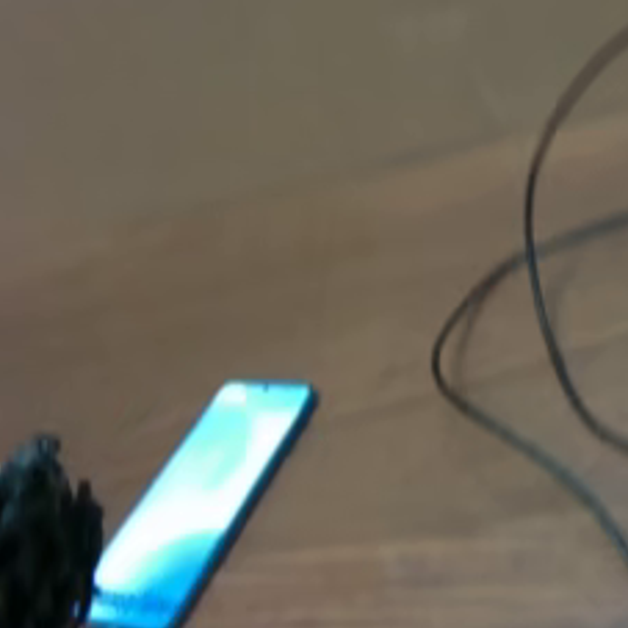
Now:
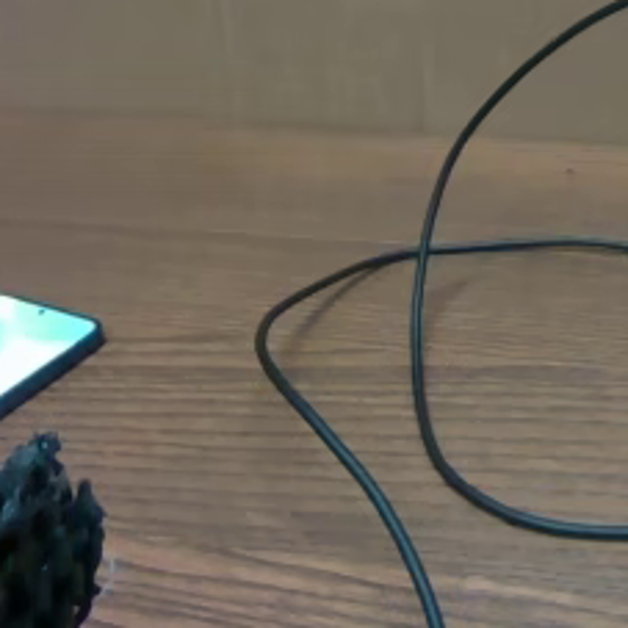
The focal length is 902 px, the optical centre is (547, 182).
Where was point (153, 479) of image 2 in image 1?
[396, 495]
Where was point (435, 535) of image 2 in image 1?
[607, 480]
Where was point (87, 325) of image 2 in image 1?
[302, 389]
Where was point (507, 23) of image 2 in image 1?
[537, 30]
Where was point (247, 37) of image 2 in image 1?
[328, 105]
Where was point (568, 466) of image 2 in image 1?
out of view
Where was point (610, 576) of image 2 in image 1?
out of view
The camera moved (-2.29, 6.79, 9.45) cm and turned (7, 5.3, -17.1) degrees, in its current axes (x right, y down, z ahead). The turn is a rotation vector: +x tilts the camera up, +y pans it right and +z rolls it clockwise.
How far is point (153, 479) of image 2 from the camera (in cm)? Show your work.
In image 1: (396, 495)
Lens distortion: small
With the camera's turn undone = (396, 495) rotated by (-7, -5.3, 17.1) degrees = (190, 556)
Parallax in y = 556 − 479 = 77 px
Pixels from centre = 556 − 182 = 374 px
Depth = (focal length × move down − pixels from centre × move ahead) ÷ parallax = (902 × 6.79 − 374 × 9.45) ÷ 77 = (6124.58 − 3534.3) ÷ 77 = 2590.28 ÷ 77 = 33.6 cm
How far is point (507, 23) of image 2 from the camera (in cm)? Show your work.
In image 1: (537, 30)
Lens distortion: small
With the camera's turn undone = (537, 30) rotated by (-7, -5.3, 17.1) degrees = (484, 131)
Parallax in y = 131 − 23 = 108 px
Pixels from centre = 131 − 182 = -51 px
Depth = (focal length × move down − pixels from centre × move ahead) ÷ parallax = (902 × 6.79 − (-51) × 9.45) ÷ 108 = (6124.58 − (-481.95)) ÷ 108 = 6606.53 ÷ 108 = 61.2 cm
